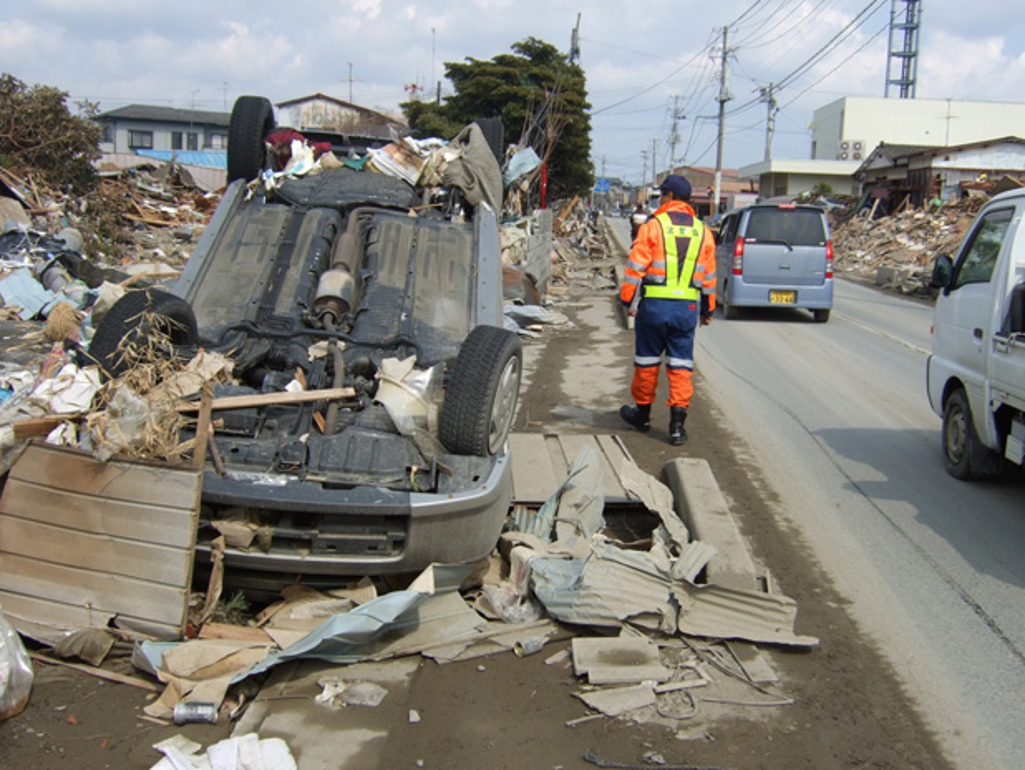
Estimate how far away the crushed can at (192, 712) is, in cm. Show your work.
Endpoints: (172, 712), (218, 712)
Physical size ≈ 16.6 cm
Apparent size = 218 − 172 = 46 px
Focal length ≈ 930 px
Distance from the camera = focal length × physical size / apparent size = 930 × 16.6 / 46 = 335.6 cm
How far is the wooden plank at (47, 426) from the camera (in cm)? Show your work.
Endpoints: (12, 427), (83, 419)
Physical size ≈ 30.1 cm
Apparent size = √((83 − 12)² + (427 − 419)²) = 71 px
Distance from the camera = focal length × physical size / apparent size = 930 × 30.1 / 71 = 394.3 cm
